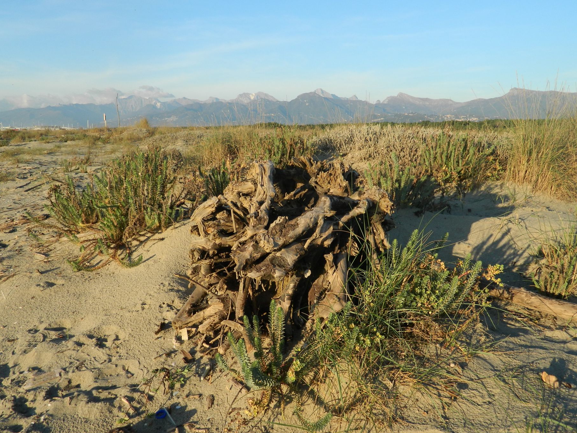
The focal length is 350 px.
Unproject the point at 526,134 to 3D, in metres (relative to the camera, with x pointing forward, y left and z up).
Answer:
(5.66, -3.84, 1.33)

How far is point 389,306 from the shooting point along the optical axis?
2504 millimetres

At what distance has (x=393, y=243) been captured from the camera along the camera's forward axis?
2.92 m

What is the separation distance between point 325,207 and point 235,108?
27.0ft

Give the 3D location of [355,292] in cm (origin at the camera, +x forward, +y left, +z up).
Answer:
(256, -49, -56)

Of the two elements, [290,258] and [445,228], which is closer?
[290,258]

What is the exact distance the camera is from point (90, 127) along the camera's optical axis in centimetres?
2397

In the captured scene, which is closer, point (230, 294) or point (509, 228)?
point (230, 294)

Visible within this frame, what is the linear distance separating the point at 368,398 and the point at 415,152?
530 cm

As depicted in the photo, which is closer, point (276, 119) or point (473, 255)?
point (473, 255)

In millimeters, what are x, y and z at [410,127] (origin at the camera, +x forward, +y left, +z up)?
(9243, -3195, 2332)

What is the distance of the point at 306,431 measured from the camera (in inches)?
77.6

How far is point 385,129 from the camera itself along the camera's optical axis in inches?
316

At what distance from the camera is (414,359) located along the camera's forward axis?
7.44 feet

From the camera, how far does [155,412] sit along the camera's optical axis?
7.16ft

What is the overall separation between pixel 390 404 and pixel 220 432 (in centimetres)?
100

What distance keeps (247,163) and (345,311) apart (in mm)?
4294

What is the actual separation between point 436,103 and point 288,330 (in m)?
45.4

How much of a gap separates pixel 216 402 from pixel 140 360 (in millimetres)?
727

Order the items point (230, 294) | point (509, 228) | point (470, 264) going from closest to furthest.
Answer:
point (230, 294) < point (470, 264) < point (509, 228)

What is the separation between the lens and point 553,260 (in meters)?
3.30

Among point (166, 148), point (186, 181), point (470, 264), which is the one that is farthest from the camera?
point (166, 148)

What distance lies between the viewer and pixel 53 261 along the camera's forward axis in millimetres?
3805
